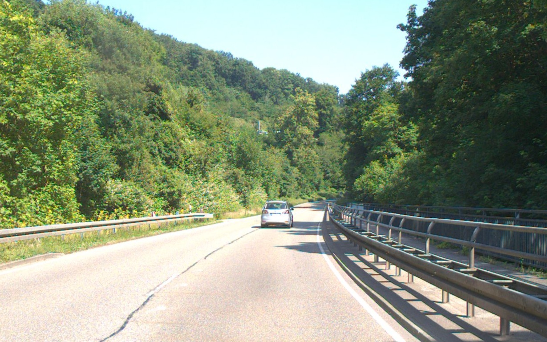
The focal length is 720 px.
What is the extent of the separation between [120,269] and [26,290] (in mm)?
3959

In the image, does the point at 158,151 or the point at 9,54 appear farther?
the point at 158,151

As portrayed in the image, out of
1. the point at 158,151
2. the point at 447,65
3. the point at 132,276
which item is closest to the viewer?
the point at 132,276

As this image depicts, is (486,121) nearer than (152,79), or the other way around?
(486,121)

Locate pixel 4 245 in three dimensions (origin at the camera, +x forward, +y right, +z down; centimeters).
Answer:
(1746, -667, 175)

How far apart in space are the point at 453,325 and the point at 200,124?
68.6 meters

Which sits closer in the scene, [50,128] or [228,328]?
[228,328]

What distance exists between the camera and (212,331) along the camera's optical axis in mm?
8441

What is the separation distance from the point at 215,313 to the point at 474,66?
1024 inches

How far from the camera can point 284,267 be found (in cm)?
1678

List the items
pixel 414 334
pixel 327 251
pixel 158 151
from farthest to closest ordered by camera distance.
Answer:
1. pixel 158 151
2. pixel 327 251
3. pixel 414 334

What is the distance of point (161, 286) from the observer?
41.2ft

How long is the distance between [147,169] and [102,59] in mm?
16016

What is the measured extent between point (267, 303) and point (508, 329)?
3.79 metres

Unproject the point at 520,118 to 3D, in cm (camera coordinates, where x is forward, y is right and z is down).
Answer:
(3025, 1018, -206)

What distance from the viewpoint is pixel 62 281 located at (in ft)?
42.5

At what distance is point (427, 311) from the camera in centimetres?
976

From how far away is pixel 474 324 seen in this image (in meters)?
8.67

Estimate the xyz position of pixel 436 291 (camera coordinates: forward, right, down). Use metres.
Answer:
(11.59, 2.61, 1.84)

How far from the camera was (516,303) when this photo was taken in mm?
7099

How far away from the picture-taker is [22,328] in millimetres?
8309

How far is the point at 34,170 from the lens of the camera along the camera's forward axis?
26.0 m

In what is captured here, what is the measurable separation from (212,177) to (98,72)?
61.6ft
